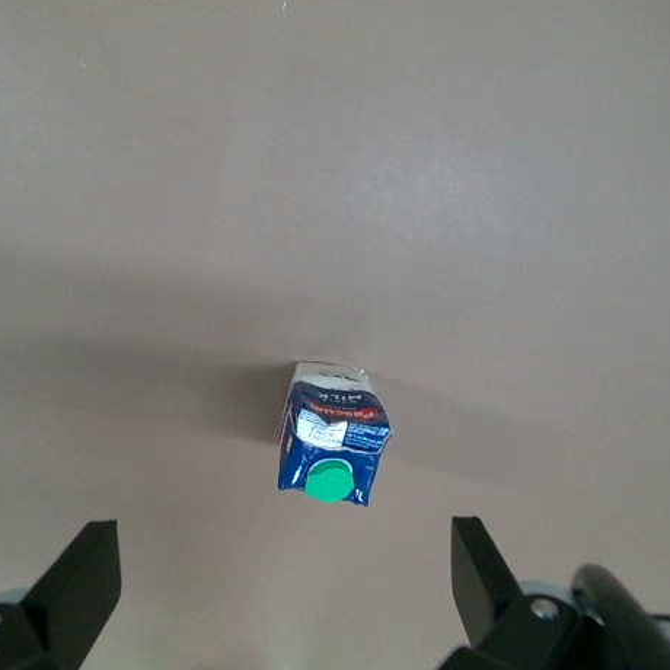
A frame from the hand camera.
Q1. How much further along its pointing direction must the tool tip go to reach the level of the milk located at (331, 443), in metres? Digits only.
A1. 0.224

Q2. pointing line of jaws within 0.04 m of the milk located at (331, 443)
Answer yes or no.
A2. No.

